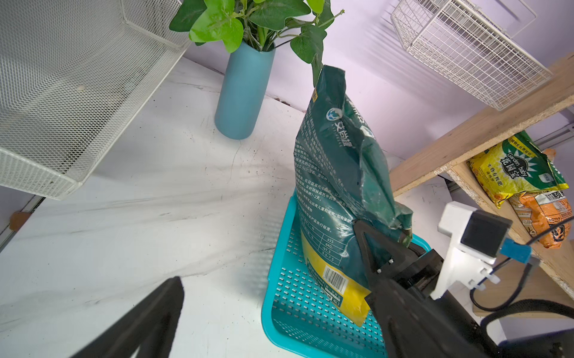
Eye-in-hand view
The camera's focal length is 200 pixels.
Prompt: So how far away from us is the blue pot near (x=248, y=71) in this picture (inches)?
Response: I'd estimate 14.1 in.

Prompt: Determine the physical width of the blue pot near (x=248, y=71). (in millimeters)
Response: roughly 84 mm

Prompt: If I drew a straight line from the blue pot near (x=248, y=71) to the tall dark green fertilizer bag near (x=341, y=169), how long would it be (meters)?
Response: It's about 0.244 m.

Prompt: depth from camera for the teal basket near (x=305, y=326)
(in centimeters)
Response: Estimated at 35.3 cm.

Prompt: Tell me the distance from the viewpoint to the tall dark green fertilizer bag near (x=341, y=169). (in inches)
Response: That's 9.5 in.

